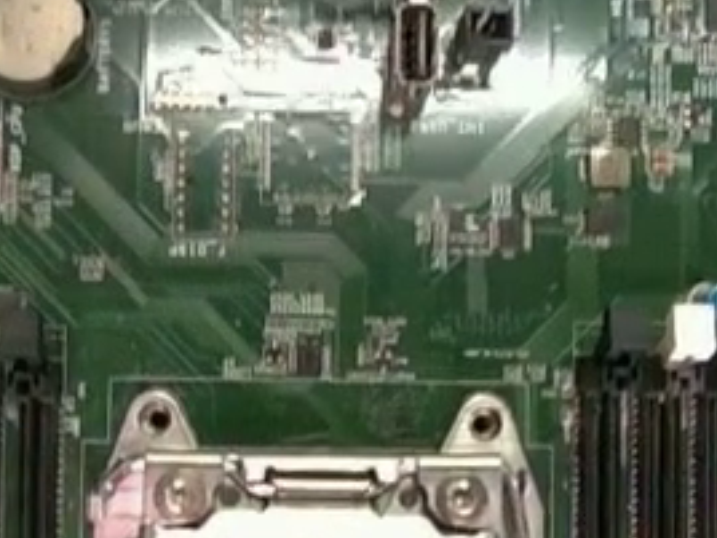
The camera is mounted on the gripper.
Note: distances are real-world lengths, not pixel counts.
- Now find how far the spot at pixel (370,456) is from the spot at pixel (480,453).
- 0.7 inches
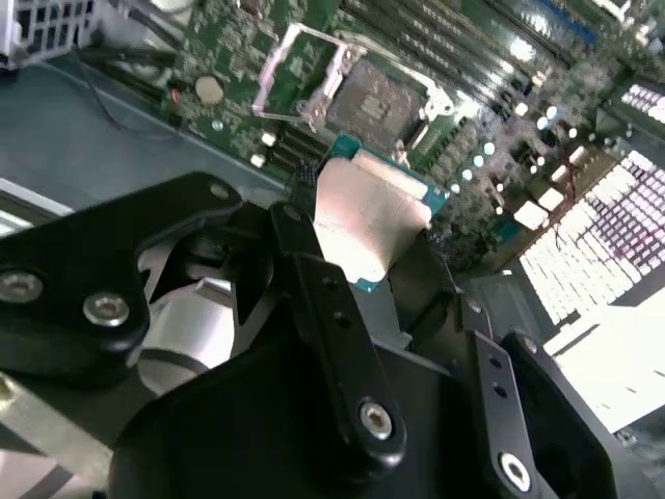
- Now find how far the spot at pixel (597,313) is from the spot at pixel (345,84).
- 8.8 inches
